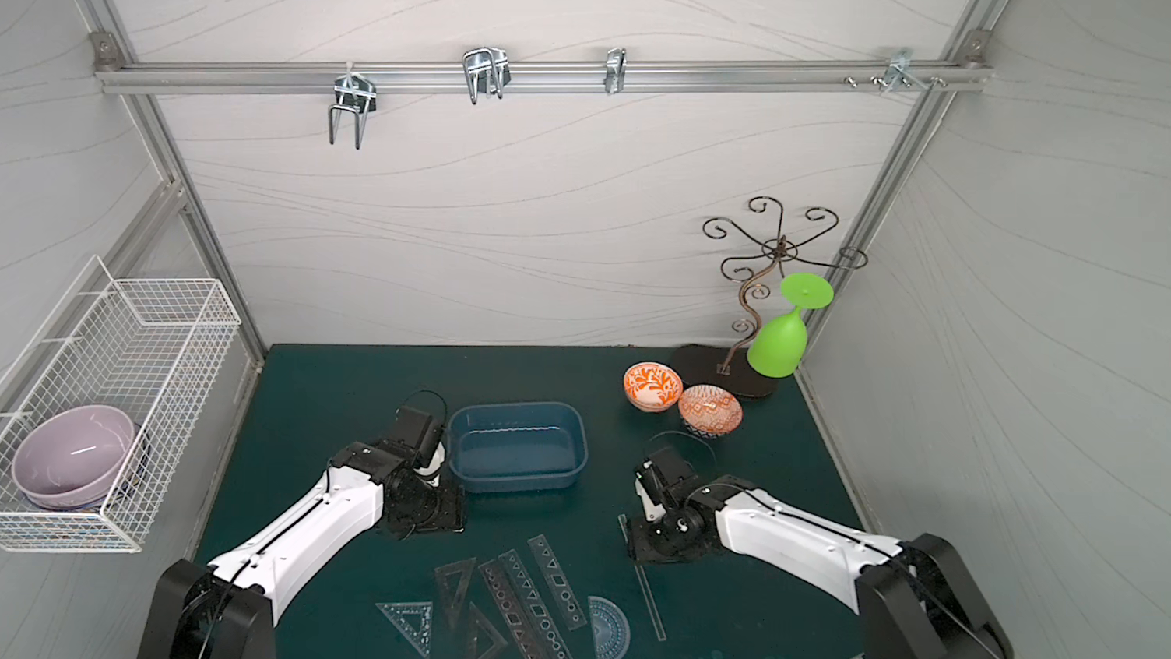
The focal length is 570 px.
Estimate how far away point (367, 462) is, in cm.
62.2
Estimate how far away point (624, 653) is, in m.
0.838
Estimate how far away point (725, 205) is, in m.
1.018
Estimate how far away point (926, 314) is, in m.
0.906
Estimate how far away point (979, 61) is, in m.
0.789
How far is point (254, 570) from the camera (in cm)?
46.7
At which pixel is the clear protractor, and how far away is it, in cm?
(611, 631), 86.0 cm
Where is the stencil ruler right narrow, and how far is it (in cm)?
(567, 604), 88.5 cm
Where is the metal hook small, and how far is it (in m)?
(615, 71), 0.801 m
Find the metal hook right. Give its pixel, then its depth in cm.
(901, 74), 77.6 cm
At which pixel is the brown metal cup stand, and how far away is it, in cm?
(726, 368), 116.9 cm
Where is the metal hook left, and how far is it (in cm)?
(355, 91), 79.4 cm
